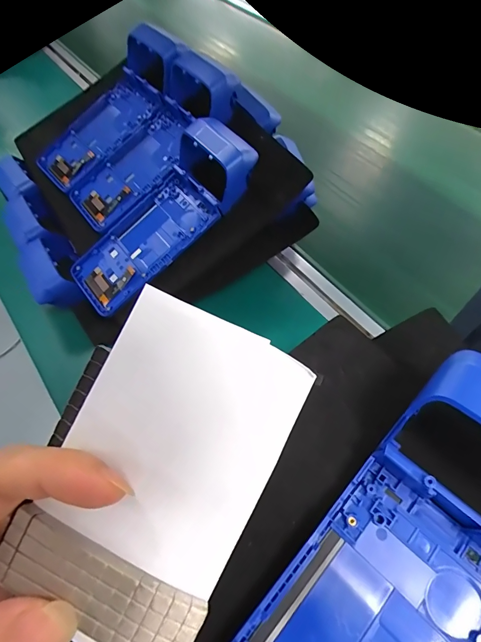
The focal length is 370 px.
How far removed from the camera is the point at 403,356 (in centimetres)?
21.5

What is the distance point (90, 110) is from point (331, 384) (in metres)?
0.47

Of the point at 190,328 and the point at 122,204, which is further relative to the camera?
the point at 122,204

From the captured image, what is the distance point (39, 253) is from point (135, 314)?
335mm

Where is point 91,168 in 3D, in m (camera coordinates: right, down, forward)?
(-0.180, -0.184, 0.443)

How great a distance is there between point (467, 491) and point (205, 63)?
17.41 inches

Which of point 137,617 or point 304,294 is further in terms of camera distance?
point 304,294

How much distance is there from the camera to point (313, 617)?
158 mm

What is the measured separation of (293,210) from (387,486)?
0.993 ft

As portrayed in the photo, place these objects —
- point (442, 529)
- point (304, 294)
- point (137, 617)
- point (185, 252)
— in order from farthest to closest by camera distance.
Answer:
point (304, 294) → point (185, 252) → point (442, 529) → point (137, 617)

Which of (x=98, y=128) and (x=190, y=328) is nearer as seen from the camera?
(x=190, y=328)

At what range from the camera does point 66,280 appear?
40.1 cm

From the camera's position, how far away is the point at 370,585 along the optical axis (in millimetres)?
160

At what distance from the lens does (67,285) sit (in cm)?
40.5

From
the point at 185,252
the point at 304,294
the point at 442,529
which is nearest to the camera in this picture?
the point at 442,529

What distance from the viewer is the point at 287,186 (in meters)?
0.37

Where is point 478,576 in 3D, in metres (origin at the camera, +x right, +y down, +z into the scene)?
(0.102, 0.110, 0.158)

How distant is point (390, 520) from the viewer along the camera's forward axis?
167 millimetres

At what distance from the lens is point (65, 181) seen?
45.8 centimetres

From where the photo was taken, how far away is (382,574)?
0.16m

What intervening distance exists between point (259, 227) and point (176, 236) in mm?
90

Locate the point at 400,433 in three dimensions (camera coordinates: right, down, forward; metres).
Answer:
(0.083, 0.058, 0.189)

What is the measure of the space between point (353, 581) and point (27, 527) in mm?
135
